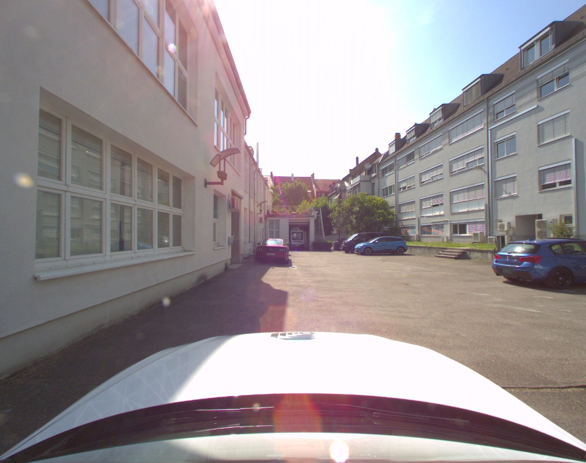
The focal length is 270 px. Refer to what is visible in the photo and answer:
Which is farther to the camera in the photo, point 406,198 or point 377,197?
point 377,197

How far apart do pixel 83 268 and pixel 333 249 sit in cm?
2749

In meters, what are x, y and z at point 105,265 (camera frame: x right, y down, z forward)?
(-3.03, 0.54, 4.31)

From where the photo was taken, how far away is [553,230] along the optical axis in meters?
13.8

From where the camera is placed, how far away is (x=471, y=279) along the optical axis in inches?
373

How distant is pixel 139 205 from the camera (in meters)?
5.51

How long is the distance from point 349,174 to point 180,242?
5313cm

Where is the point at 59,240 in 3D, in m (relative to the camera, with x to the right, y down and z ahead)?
(-3.29, 0.12, 3.74)

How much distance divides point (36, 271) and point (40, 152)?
133 cm

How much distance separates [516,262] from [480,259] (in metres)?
9.14

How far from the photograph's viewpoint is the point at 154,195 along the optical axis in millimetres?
6125

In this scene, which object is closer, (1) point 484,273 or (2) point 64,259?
(2) point 64,259

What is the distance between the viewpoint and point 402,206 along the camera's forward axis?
36.6 meters

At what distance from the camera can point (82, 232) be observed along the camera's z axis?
4328mm

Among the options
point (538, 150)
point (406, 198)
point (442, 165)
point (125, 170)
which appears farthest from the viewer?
point (406, 198)

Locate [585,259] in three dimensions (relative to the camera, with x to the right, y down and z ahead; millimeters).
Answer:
(8271, 776, 7814)

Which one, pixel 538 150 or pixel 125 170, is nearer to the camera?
pixel 125 170

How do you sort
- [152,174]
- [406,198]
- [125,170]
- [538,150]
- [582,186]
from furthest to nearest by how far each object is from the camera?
[406,198]
[538,150]
[582,186]
[152,174]
[125,170]

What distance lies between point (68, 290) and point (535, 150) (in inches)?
996

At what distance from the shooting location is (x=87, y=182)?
179 inches

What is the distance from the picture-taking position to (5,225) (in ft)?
8.63

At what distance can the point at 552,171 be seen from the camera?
17560 mm

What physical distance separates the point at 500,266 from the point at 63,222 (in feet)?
37.2
